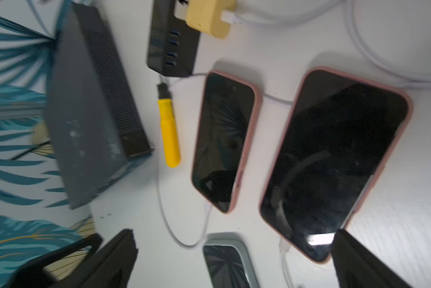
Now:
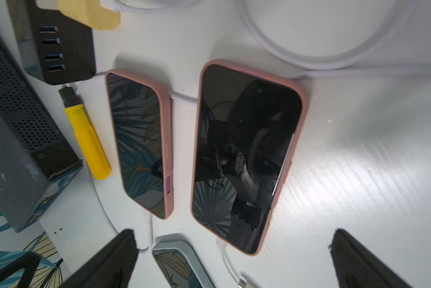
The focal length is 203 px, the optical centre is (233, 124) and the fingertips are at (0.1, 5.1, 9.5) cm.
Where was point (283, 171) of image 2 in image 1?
[375, 173]
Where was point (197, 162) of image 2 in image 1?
[278, 160]
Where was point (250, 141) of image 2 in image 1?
[342, 142]
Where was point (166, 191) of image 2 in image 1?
[236, 184]
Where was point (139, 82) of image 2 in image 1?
[238, 81]
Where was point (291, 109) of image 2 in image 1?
[396, 113]
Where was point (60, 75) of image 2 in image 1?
[171, 70]
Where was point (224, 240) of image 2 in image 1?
[290, 242]
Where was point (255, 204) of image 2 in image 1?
[335, 206]
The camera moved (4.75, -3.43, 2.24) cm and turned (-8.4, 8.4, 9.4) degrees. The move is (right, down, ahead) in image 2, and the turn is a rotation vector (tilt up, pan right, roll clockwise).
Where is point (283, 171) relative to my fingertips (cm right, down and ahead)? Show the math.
Same point in image 1: (375, 173)
Lens distortion: small
Corrected for the turn = (375, 173) rotated by (8.4, -8.4, -9.4) degrees = (336, 121)
Disparity in x = 336 - 283 = 53 px
Pixels from centre = 336 - 233 = 103 px
Depth = (focal length * move right - pixels from centre * move ahead) / disparity = (203 * 4.75 - 103 * 2.24) / 53 = (964.25 - 230.72) / 53 = 733.53 / 53 = 13.8 cm
Right of the camera ~ 3.4 cm
Down from the camera ~ 3.0 cm
From the fingertips = (right, down, depth) - fingertips = (3.4, 3.0, 13.8) - (0.1, 5.1, 9.5) = (3.3, -2.1, 4.3) cm
If I closed now, would that point be between the fingertips? no
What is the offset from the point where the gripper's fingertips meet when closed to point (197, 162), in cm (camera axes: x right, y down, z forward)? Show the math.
Same point in image 1: (278, 160)
Lens distortion: small
Corrected for the turn = (278, 160) rotated by (8.4, -8.4, -9.4) degrees = (250, 124)
Disparity in x = 250 - 197 = 53 px
Pixels from centre = 250 - 233 = 17 px
Depth = (focal length * move right - pixels from centre * move ahead) / disparity = (203 * 4.75 - 17 * 2.24) / 53 = (964.25 - 38.08) / 53 = 926.17 / 53 = 17.5 cm
Right of the camera ~ -3.1 cm
Down from the camera ~ 3.1 cm
From the fingertips = (right, down, depth) - fingertips = (-3.1, 3.1, 17.5) - (0.1, 5.1, 9.5) = (-3.2, -2.0, 8.0) cm
If I closed now, would that point be between the fingertips? no
